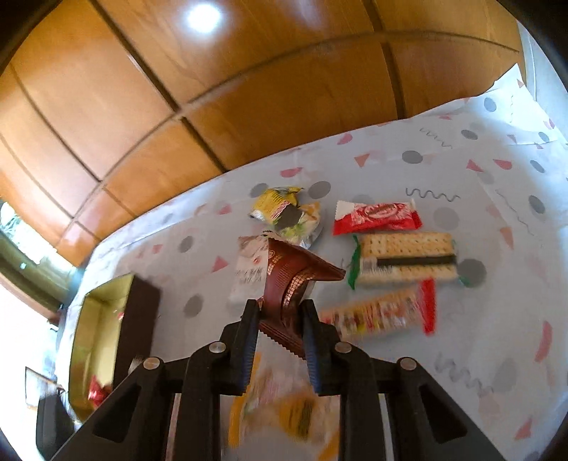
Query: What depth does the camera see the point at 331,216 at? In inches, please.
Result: 9.4
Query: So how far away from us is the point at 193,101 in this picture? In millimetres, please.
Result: 313
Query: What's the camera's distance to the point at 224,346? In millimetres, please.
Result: 77
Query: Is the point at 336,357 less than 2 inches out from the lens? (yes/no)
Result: no
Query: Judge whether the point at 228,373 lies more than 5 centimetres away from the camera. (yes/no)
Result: yes
